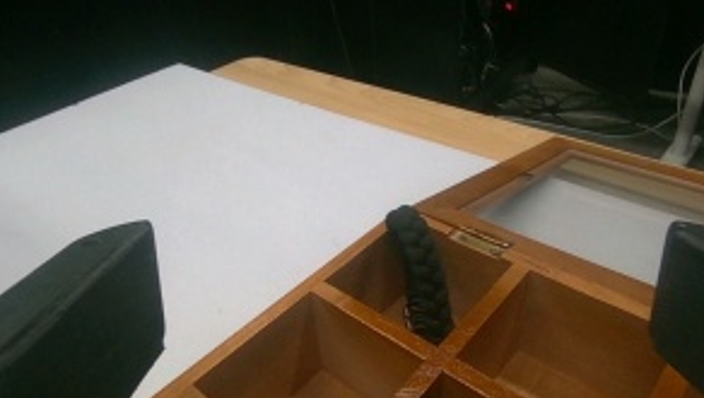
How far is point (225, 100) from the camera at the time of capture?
1.685 feet

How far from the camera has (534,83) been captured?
2088 millimetres

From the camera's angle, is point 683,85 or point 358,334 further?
point 683,85

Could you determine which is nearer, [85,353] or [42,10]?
[85,353]

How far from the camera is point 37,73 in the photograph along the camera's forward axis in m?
0.952

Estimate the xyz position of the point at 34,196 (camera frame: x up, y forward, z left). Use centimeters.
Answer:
(0.2, 38.5, 23.5)

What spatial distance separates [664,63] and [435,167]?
1.547 m

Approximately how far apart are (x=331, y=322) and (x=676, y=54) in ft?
5.752

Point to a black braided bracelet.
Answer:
(423, 268)

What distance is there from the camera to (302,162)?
0.401 m

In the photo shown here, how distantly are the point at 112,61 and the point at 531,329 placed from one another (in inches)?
42.17

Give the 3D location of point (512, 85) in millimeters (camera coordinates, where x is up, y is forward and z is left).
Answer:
(438, 2035, -620)

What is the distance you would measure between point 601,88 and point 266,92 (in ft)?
5.037

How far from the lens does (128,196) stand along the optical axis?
0.377 m

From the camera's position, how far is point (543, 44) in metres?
1.952

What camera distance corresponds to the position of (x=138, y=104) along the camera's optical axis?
0.518 m

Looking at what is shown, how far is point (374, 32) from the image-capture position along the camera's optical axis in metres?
1.515

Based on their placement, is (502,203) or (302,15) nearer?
(502,203)
